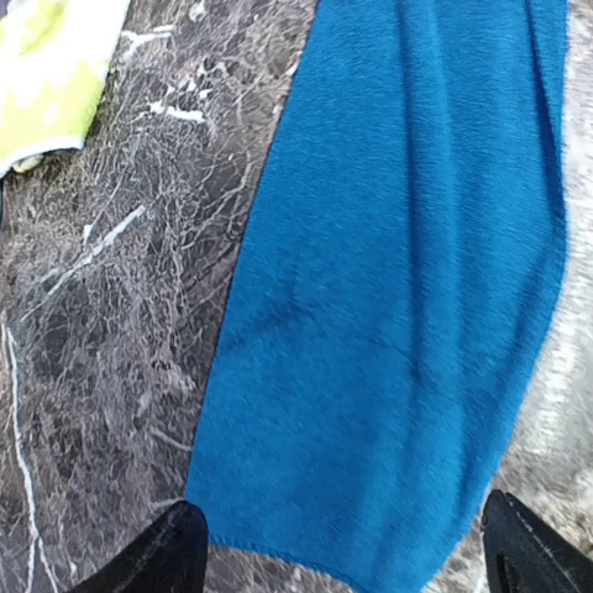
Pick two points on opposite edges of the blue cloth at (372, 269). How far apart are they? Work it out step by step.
Physical span ~ 13.7 cm
Edge pixels: (245, 234), (549, 320)
Span in the image = sqrt((549 - 245)**2 + (320 - 234)**2) = 316 px
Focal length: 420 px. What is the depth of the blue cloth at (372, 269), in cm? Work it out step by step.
Distance from the camera = focal length * physical span / span in the image = 420 * 13.7 / 316 = 18.2 cm
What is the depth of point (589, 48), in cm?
16.4
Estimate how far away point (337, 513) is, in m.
0.17
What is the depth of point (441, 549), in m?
0.17
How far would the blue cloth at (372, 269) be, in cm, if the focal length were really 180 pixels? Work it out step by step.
Distance from the camera = focal length * physical span / span in the image = 180 * 13.7 / 316 = 7.8 cm
